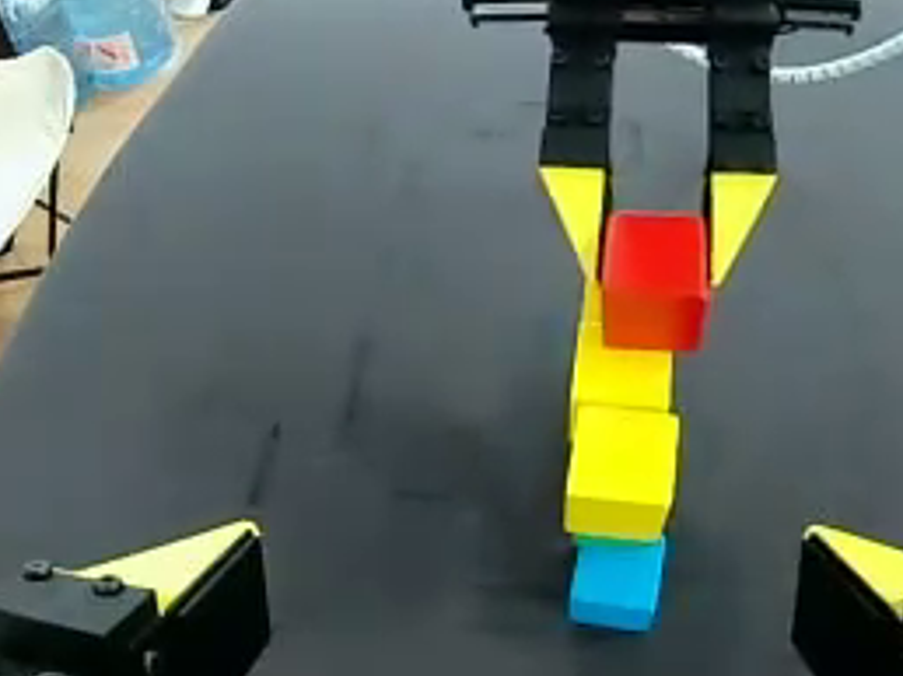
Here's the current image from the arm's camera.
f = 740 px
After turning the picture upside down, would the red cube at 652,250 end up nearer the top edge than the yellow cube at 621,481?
no

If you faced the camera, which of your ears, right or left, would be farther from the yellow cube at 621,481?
right

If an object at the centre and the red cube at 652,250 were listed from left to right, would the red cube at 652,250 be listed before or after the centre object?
after

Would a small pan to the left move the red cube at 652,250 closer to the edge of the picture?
yes

